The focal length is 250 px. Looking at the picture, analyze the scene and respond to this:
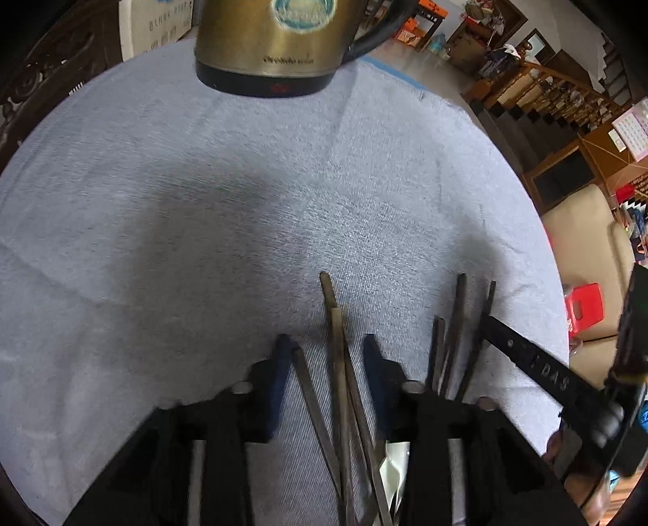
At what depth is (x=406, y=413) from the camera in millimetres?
70

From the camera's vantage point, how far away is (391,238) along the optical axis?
18.3cm

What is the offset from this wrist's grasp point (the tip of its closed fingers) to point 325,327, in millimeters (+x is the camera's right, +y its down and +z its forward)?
(1, -5, 18)

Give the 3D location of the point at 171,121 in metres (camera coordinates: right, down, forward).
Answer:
(-0.131, -0.135, 0.153)

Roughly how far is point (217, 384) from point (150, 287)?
69 mm

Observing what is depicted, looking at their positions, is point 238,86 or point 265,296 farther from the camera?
point 238,86

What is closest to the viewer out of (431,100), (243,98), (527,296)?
(243,98)

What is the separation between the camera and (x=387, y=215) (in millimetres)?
189

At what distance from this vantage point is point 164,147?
0.477 ft

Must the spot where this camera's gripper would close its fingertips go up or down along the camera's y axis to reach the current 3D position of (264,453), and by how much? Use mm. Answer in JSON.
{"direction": "down", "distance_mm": 68}

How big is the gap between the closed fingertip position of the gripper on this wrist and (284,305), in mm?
33

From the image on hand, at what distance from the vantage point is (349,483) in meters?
0.120

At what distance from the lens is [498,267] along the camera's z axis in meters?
0.226

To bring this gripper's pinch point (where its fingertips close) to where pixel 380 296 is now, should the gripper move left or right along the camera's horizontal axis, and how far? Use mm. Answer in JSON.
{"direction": "right", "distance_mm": 39}

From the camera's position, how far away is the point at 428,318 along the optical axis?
0.574ft

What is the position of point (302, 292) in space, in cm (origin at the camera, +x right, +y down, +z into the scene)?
(-1.3, 0.9, 15.0)

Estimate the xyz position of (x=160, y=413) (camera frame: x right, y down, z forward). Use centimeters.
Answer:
(-5.5, 4.6, 6.1)

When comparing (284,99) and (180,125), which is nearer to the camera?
(180,125)

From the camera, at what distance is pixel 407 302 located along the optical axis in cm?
17.3

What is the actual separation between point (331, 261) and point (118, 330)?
0.144 meters

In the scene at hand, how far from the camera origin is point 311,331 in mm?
145

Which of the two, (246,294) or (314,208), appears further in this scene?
(314,208)

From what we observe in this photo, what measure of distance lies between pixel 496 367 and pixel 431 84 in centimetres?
274.0

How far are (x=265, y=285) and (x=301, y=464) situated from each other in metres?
0.114

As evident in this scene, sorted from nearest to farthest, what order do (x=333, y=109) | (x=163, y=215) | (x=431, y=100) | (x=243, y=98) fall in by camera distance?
(x=163, y=215), (x=243, y=98), (x=333, y=109), (x=431, y=100)

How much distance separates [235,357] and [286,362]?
38 mm

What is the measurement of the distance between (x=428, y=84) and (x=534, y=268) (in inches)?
98.50
